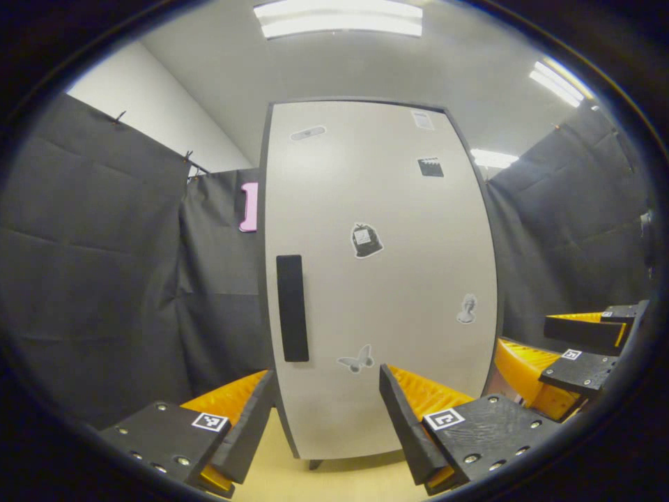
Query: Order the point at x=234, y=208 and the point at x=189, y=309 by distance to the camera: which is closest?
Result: The point at x=189, y=309.
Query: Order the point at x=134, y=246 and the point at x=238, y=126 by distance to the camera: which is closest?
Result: The point at x=134, y=246.
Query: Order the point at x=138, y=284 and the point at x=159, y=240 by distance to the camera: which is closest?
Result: The point at x=138, y=284.
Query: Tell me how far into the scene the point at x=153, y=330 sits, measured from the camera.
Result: 68.9 centimeters.
